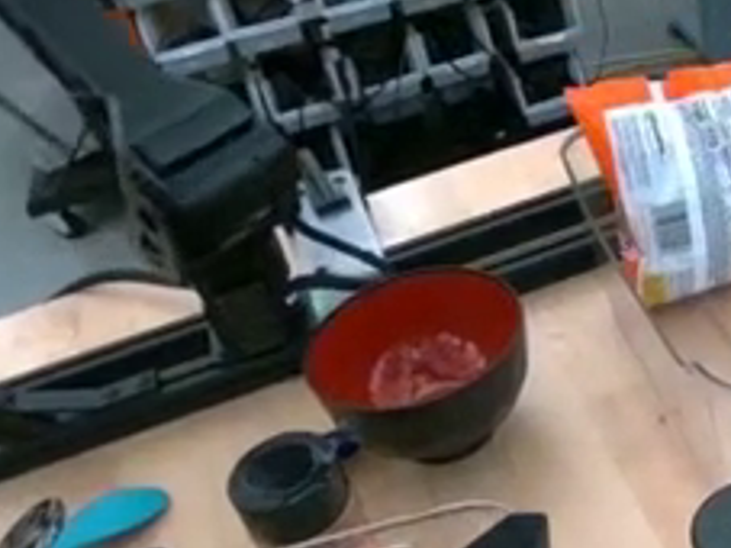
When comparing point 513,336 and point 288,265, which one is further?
point 288,265

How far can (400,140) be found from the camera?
2.37m

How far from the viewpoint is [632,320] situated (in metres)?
0.56

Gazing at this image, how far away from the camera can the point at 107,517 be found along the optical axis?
57.5 cm

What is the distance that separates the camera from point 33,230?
2.82 meters

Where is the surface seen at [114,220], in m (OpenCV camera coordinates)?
(-0.587, -0.121, 2.740)

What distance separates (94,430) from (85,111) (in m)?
0.18

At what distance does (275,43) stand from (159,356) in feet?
5.25

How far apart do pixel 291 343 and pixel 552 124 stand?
179.6 centimetres

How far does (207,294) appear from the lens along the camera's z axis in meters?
0.63

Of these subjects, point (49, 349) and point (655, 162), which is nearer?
point (655, 162)

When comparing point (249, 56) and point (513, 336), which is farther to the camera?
point (249, 56)

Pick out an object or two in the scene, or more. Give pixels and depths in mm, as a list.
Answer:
- orange snack bag (687, 182): 540 mm

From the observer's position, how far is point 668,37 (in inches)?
109.40

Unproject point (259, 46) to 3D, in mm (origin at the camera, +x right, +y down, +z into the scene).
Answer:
(-194, -446, 2206)

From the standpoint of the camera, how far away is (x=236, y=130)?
1.965 ft

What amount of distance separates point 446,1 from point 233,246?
1.70 m

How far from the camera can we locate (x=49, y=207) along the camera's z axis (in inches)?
111.36
